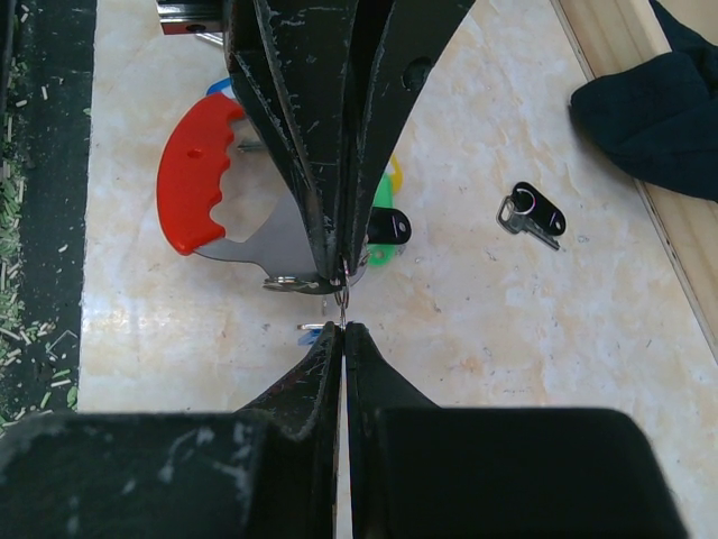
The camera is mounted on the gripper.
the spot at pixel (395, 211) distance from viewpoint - 0.255 metres
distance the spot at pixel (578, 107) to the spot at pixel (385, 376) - 0.302 metres
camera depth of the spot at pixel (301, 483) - 0.045 metres
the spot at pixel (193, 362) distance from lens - 0.215 metres
